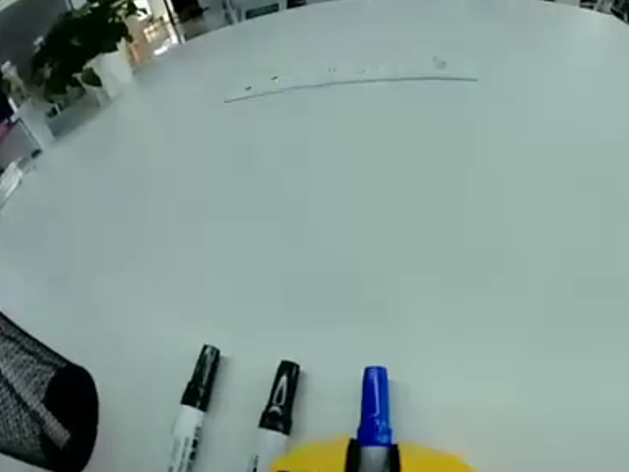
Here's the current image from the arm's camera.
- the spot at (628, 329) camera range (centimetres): 10.8
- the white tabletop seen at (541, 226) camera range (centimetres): 16.1
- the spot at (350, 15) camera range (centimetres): 57.5
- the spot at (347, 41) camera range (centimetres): 44.4
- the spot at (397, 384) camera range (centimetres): 13.2
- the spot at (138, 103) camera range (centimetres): 56.6
